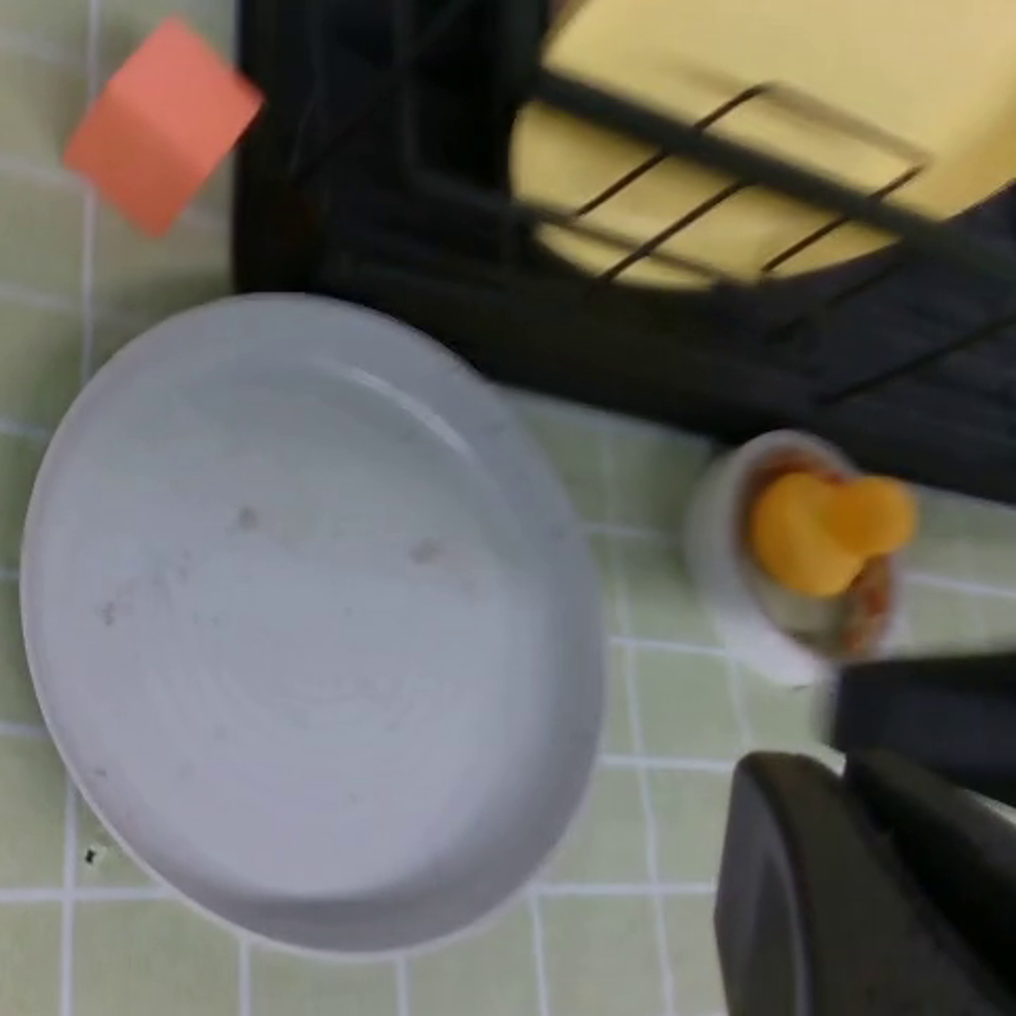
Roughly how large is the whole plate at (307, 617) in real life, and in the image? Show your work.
Actual size ≈ 19.8 cm
Opposite edges: (313, 299), (313, 947)
Size in the image = 947 - 299 = 648 px
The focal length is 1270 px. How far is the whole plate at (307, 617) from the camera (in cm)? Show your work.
Depth = focal length × actual size / size in the image = 1270 × 19.8 / 648 = 38.8 cm
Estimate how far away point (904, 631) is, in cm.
53.6
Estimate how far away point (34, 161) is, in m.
0.404
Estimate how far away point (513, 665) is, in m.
0.431
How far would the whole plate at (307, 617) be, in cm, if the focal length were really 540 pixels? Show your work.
Depth = focal length × actual size / size in the image = 540 × 19.8 / 648 = 16.5 cm
